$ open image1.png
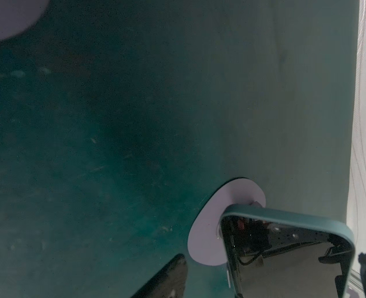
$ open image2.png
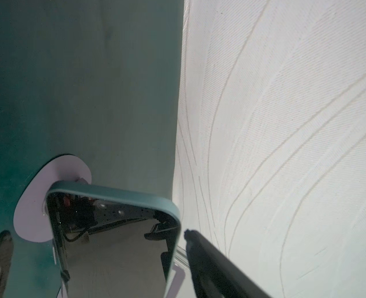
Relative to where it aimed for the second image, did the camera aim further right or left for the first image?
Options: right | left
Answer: left
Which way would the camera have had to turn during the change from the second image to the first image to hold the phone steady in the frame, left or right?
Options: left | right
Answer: right
